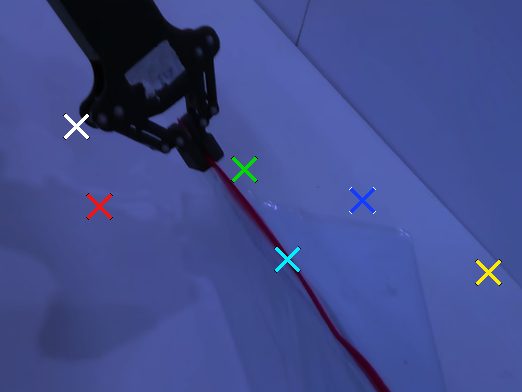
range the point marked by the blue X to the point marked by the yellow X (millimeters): 118
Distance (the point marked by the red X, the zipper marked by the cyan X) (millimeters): 147
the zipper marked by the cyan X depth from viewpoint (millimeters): 404
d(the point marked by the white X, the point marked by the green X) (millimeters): 146
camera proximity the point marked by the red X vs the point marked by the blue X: point marked by the red X
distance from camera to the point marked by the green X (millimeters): 468
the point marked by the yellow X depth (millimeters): 438
